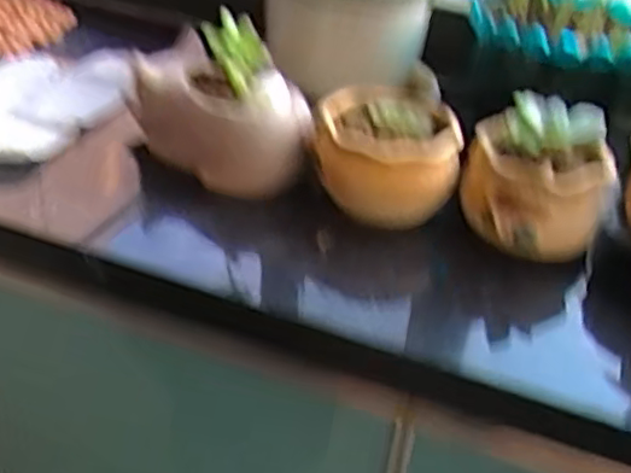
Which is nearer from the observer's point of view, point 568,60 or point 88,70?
point 568,60

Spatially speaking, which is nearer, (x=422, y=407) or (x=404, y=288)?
(x=422, y=407)

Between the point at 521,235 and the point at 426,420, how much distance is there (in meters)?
0.14

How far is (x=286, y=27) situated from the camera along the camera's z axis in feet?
1.96

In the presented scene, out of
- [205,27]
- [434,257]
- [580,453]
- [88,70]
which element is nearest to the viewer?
[580,453]

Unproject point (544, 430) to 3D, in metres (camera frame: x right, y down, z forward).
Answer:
(0.128, 0.108, 0.425)

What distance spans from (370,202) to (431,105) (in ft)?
0.36

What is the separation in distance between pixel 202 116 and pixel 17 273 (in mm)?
167

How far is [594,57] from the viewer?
537mm

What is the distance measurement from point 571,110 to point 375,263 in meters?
0.17

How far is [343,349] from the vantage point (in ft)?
1.46

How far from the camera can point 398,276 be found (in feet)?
1.81

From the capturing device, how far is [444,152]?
1.625 ft

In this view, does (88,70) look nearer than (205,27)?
No

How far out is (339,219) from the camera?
54.4cm

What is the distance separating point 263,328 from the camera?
460mm

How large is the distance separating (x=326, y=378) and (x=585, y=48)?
295 mm

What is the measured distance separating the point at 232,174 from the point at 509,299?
216mm

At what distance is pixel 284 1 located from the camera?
57.6cm

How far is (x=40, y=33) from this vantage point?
74.2cm

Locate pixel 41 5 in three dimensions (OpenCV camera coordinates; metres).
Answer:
(-0.284, -0.240, 0.795)

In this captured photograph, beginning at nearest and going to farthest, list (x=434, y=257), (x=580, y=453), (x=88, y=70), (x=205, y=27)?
1. (x=580, y=453)
2. (x=205, y=27)
3. (x=434, y=257)
4. (x=88, y=70)

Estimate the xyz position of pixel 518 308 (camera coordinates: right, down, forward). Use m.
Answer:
(0.145, 0.051, 0.542)
